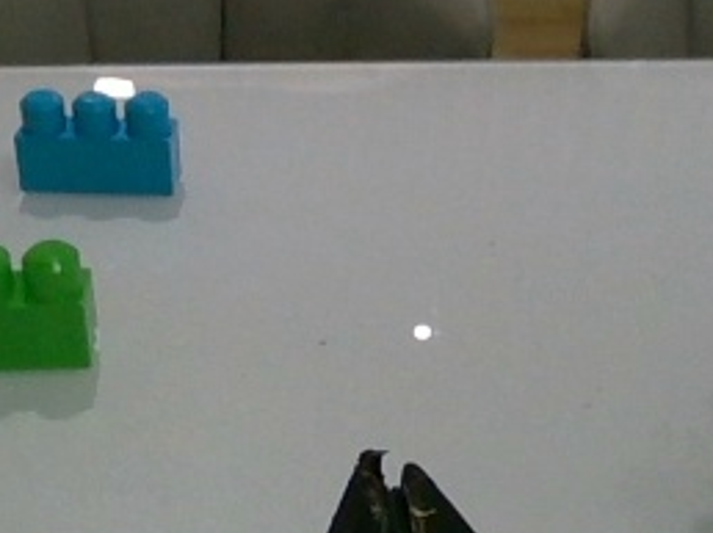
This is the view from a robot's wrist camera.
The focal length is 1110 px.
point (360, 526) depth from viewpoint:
8.9 cm.
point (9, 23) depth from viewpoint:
90.3 cm.
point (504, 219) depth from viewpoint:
66.5 cm.
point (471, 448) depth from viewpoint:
48.9 cm.
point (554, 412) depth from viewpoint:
51.2 cm.
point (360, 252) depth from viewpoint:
62.5 cm.
